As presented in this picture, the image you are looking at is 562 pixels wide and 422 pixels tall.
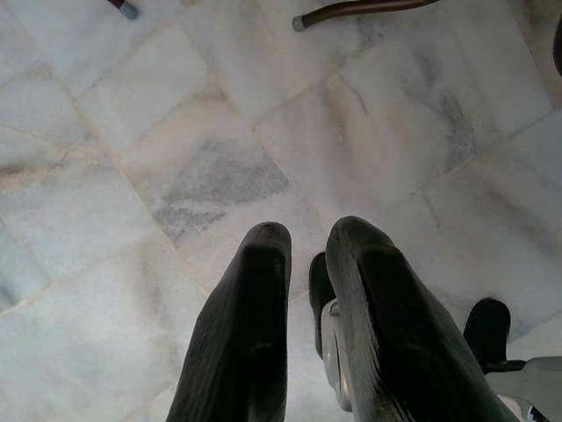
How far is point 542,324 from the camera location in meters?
0.66

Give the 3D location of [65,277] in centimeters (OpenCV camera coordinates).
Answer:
(-42.5, 13.1, 68.8)

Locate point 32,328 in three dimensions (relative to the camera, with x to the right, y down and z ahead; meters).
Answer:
(-0.486, 0.227, 0.683)

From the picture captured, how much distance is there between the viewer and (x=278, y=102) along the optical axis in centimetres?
70.2

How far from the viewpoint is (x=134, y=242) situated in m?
0.69

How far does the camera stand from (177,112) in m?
0.70

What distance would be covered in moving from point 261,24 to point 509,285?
69.7cm

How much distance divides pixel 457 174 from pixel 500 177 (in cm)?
8.1

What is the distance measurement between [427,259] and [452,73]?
371mm

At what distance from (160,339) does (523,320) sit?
68.3cm

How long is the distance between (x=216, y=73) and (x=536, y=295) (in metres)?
0.74

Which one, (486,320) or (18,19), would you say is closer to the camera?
(486,320)

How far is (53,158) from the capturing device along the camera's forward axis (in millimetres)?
703

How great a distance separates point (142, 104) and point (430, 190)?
0.59m

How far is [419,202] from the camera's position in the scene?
0.68 meters

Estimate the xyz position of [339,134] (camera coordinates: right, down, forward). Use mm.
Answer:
(106, -147, 695)

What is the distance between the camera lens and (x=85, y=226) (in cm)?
69.4

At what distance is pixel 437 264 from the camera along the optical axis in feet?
2.20

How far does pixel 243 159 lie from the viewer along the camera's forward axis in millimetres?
694
